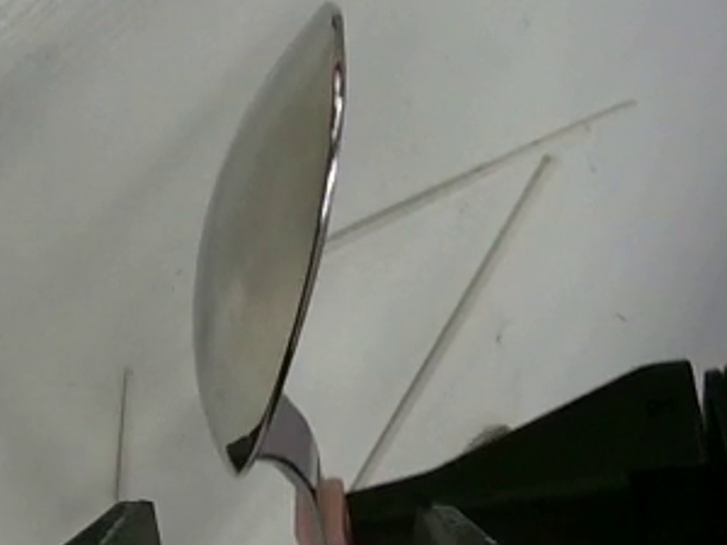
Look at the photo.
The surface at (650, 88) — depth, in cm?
50.2

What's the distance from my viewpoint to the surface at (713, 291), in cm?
66.7

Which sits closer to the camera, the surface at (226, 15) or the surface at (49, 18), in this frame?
surface at (49, 18)

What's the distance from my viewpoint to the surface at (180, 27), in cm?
26.5

